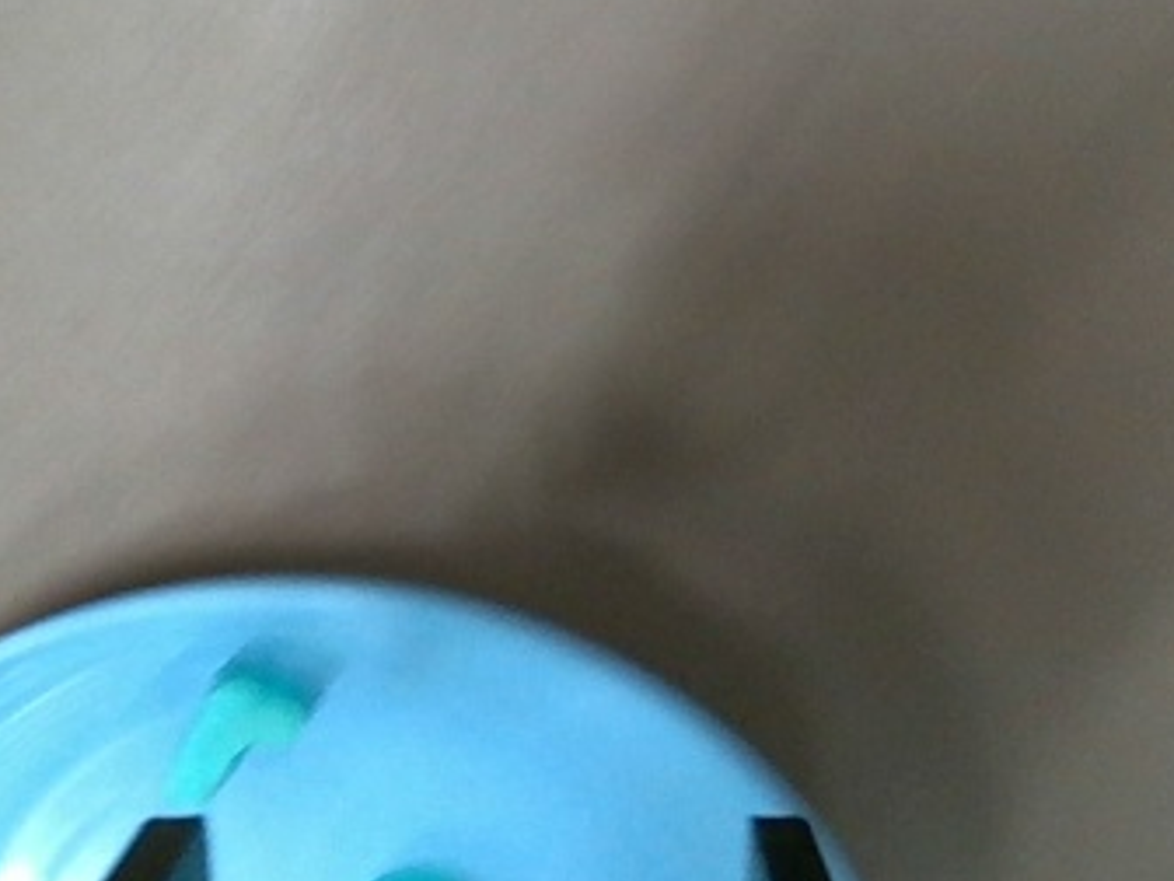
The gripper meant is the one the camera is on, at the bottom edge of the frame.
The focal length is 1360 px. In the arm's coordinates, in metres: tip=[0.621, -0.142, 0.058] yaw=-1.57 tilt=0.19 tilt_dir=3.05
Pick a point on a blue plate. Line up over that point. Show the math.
Blue plate: pixel (588, 735)
Where the gripper would land: (502, 670)
Gap right in the image ≈ 0.014 m
Gap up in the image ≈ -0.013 m
Image right, in the arm's axes = (cos(yaw), sin(yaw)) = (cos(-1.57), sin(-1.57)) = (0.001, -1.000)
Image up, in the arm's axes = (-sin(yaw), cos(yaw)) = (1.000, 0.001)
Move = gap right × image right + gap up × image up = 0.014 × (0.001, -1.000) + (-0.013) × (1.000, 0.001) = (-0.013, -0.014) m
Target = tip + move = (0.621, -0.142) + (-0.013, -0.014) = (0.608, -0.156) m
Distance to move = √((-0.013)² + (-0.014)²) = 0.019 m
Lined up to begin with (within 0.02 m)? 0.019 < 0.02, so yes
